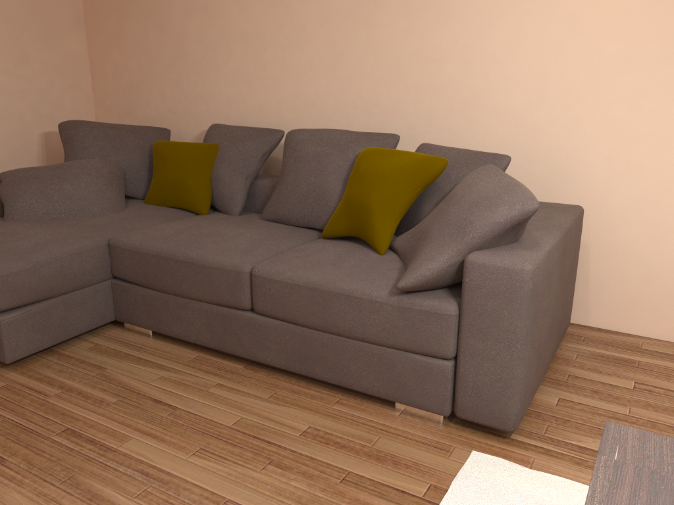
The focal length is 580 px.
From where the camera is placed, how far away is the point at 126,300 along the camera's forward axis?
3.28 metres

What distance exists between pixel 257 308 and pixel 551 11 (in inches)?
87.8

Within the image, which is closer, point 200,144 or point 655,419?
point 655,419

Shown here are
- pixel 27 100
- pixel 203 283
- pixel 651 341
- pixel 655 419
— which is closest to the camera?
pixel 655 419

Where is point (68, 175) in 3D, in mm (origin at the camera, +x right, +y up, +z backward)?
(-1670, 476, -3626)

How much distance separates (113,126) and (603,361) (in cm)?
357

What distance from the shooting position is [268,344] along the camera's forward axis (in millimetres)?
2813

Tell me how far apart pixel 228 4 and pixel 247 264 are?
2331mm

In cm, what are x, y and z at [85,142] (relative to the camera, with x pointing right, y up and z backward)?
(-175, 77, -406)

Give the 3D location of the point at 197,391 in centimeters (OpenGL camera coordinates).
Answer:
(-65, -65, -271)

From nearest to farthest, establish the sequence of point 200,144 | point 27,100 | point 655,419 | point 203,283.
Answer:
point 655,419, point 203,283, point 200,144, point 27,100

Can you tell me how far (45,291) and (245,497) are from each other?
5.33 ft

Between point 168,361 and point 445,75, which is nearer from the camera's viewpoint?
point 168,361

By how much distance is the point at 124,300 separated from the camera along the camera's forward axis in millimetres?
3293

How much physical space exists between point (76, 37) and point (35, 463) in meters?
3.91

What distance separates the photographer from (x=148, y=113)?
4.85m

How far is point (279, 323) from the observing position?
2.75 m

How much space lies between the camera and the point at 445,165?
2.77m

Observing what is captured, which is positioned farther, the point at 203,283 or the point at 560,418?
the point at 203,283

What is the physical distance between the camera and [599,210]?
129 inches

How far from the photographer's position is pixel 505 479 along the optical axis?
2.10 metres

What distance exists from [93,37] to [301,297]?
3.62 metres

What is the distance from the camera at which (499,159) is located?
2.80 meters
